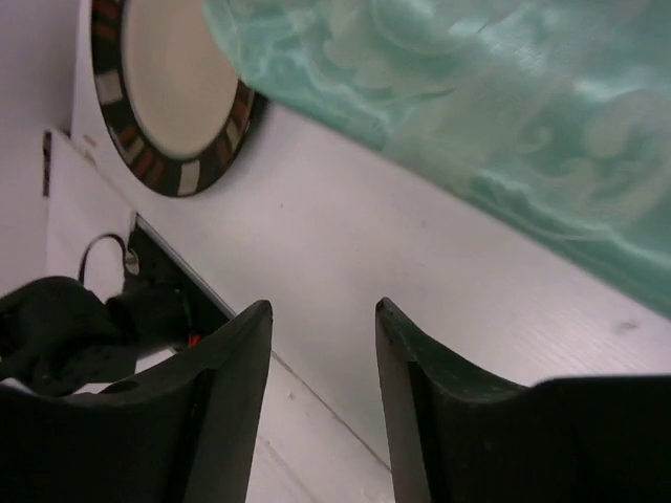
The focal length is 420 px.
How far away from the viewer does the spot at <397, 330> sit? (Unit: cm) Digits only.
11.0
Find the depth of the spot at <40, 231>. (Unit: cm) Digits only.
55.2
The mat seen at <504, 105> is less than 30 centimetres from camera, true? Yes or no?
yes
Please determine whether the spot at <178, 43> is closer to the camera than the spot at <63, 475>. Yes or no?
no
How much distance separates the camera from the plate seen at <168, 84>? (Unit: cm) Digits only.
33.3
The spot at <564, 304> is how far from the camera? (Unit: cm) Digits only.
19.9
